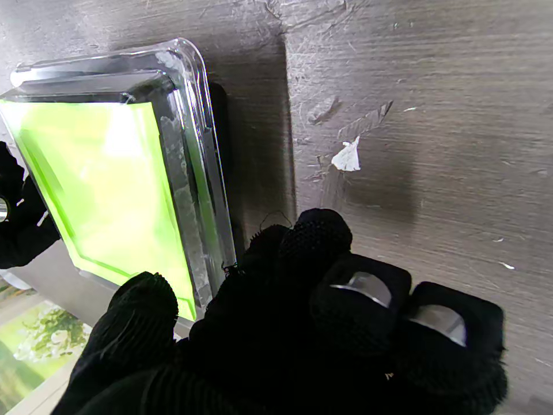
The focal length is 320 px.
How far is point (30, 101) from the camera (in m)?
0.159
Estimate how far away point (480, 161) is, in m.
0.113
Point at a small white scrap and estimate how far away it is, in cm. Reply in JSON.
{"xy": [345, 160], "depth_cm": 14.2}
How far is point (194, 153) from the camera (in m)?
0.145
